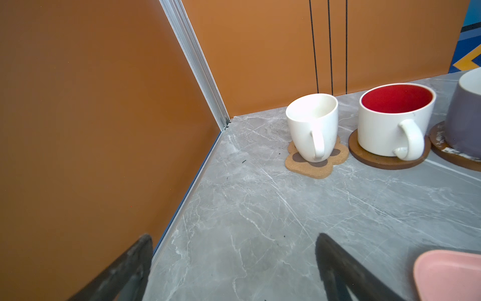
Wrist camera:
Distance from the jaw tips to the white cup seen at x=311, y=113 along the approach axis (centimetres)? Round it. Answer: 26
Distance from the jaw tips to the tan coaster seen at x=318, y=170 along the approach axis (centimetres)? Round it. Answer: 20
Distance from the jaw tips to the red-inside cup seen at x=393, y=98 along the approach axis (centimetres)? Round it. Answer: 22
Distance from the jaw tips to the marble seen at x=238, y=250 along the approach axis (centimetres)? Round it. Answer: 11
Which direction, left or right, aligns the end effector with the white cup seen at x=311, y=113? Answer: right
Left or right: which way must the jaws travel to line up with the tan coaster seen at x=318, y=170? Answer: right
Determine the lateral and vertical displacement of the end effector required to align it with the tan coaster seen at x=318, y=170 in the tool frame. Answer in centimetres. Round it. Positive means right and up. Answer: 16, -9
